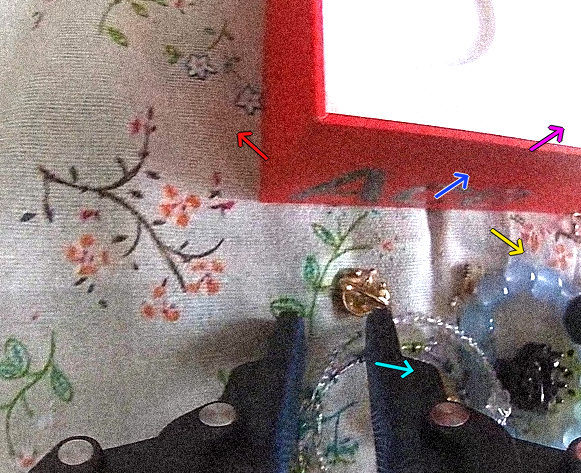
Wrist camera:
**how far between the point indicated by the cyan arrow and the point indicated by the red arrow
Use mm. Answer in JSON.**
{"value_mm": 80}

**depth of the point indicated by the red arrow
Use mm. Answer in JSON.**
{"value_mm": 131}

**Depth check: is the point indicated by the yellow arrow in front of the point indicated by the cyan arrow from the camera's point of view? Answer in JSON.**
{"value": false}

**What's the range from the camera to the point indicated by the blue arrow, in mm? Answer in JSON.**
{"value_mm": 110}

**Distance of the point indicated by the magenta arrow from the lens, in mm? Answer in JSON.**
{"value_mm": 119}

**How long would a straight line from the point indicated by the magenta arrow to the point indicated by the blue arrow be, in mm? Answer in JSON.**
{"value_mm": 41}

